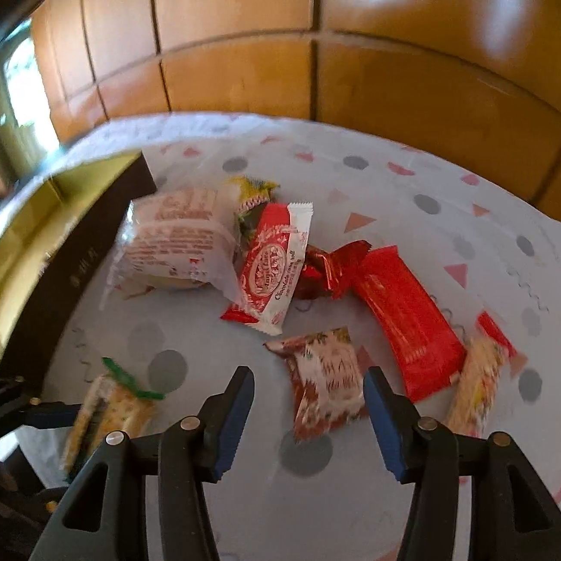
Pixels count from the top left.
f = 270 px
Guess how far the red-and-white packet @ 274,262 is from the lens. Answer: 16.8 centimeters
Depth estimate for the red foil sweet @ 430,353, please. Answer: 16.1 centimeters
